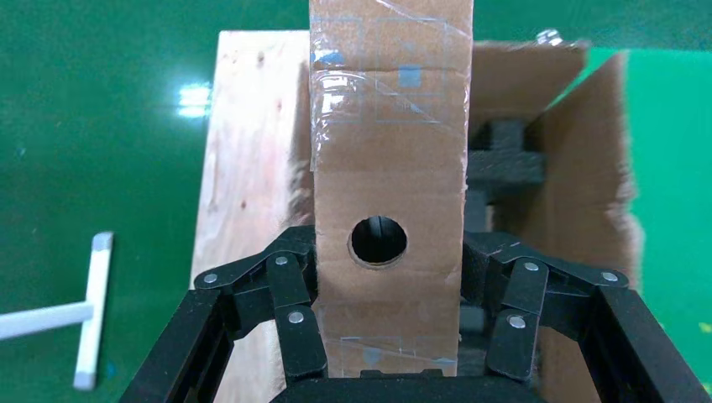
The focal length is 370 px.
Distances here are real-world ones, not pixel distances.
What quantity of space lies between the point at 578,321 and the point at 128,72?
73.3 centimetres

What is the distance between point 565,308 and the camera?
0.11m

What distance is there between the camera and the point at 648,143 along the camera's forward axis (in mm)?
503

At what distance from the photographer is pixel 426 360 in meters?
0.14

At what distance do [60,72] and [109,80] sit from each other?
0.10m

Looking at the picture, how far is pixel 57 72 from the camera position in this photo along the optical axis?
636 millimetres

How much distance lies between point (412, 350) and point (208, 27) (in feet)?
2.12

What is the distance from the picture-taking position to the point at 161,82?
0.61m

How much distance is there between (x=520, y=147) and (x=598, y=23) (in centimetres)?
23.0

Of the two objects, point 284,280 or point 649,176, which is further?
point 649,176

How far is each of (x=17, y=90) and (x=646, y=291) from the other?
1061mm

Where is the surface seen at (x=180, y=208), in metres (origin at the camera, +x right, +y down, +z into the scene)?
(-0.291, 0.005, 0.603)

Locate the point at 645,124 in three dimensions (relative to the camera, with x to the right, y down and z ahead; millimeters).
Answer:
(402, -113, 504)

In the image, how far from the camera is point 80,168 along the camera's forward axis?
0.62 metres

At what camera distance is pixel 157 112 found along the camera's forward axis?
2.006ft

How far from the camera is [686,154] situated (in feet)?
1.63

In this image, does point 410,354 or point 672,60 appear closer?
point 410,354

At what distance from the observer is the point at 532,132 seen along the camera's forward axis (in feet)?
1.70

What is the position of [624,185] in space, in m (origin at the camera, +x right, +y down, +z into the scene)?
(0.245, -0.018, 0.332)

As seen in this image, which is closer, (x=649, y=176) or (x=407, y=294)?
(x=407, y=294)

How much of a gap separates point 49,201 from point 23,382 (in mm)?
310
